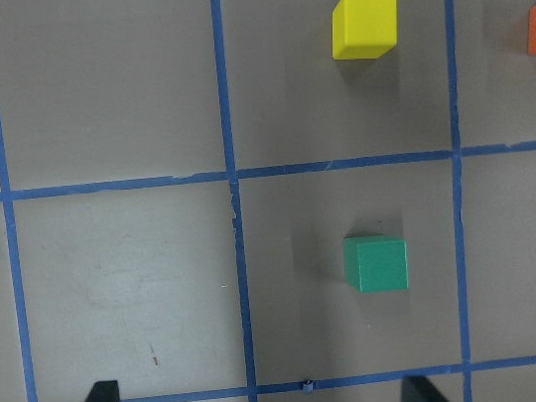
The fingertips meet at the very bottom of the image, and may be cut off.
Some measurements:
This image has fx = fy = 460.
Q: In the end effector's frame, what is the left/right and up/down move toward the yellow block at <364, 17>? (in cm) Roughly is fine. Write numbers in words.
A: right twelve centimetres and up twenty-two centimetres
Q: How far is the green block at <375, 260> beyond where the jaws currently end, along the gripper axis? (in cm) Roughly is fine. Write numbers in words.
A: twenty-nine centimetres
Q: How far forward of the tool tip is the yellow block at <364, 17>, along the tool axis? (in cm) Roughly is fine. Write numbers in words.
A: twenty-nine centimetres
